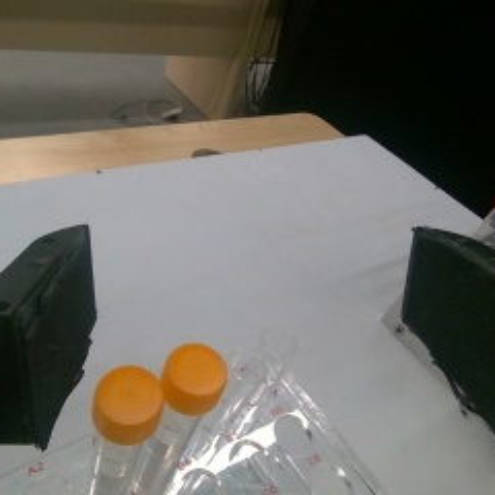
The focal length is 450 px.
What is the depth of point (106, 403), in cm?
12.9
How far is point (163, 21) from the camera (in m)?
1.586
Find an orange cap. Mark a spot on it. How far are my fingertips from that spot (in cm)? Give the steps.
Where the fingertips would meet: at (243, 255), depth ≈ 11.2 cm
Orange cap: at (126, 407), depth ≈ 12.9 cm
Forward = object depth - fingertip depth = 12.9 - 11.2 = 1.7 cm
Right of the fingertips ≈ -3.2 cm
Down from the fingertips ≈ 4.4 cm
Total distance = √(forward² + right² + down²) = √(1.7² + (-3.2)² + 4.4²) = 5.7 cm
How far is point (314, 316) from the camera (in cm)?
34.5
